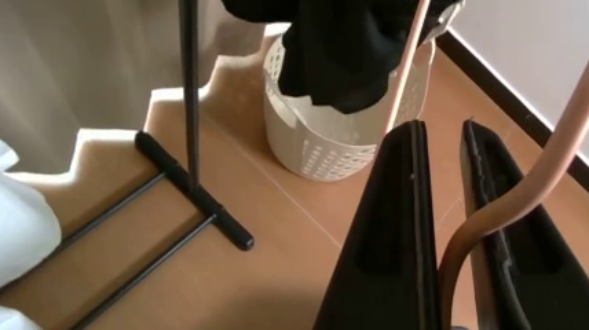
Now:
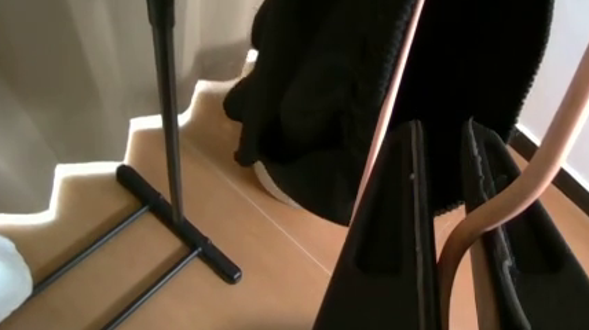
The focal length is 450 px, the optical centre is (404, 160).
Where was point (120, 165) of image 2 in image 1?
[139, 133]
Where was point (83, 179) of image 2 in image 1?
[103, 144]
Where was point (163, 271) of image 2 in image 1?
[179, 235]
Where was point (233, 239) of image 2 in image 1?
[247, 208]
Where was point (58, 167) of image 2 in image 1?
[80, 131]
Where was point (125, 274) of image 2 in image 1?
[144, 236]
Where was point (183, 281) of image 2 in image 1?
[198, 245]
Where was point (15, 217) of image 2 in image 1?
[38, 177]
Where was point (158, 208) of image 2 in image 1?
[175, 175]
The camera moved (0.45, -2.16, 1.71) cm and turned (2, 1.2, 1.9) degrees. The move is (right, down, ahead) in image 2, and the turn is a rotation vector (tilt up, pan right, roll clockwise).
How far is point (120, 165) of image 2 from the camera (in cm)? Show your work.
Match in image 1: (139, 133)
Lens distortion: small
Corrected for the turn = (139, 133) rotated by (-2, -1.2, -1.9) degrees = (126, 158)
Shift in y = 158 − 165 = -7 px, too small to triangulate
Depth by eye ≈ 110.8 cm
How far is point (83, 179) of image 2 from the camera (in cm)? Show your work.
Match in image 1: (103, 144)
Lens distortion: small
Corrected for the turn = (103, 144) rotated by (-2, -1.2, -1.9) degrees = (89, 170)
Shift in y = 170 − 179 = -9 px, too small to triangulate
Depth by eye ≈ 106.2 cm
